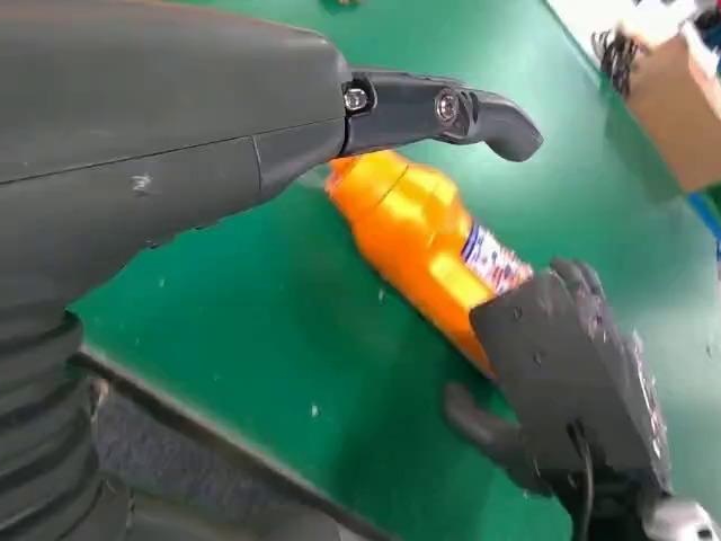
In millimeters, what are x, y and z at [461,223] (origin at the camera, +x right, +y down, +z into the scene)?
(67, -31, 316)

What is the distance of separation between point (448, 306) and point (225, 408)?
0.147 m

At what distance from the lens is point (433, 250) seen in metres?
0.307

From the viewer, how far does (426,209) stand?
12.01 inches

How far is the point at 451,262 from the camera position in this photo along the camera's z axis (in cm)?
31.2

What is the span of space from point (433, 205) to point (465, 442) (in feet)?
0.554

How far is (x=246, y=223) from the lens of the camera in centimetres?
29.9

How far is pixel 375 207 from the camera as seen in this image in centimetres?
30.5

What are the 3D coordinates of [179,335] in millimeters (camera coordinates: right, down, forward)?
(-91, 33, 256)

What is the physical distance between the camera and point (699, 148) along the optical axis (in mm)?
747

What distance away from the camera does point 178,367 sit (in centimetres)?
25.0

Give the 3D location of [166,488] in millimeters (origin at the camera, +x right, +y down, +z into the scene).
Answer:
(-346, 393, 903)

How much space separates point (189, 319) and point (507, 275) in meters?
0.203

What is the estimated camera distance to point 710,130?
72.3cm

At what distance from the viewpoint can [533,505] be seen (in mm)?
354

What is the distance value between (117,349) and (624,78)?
2.745 feet
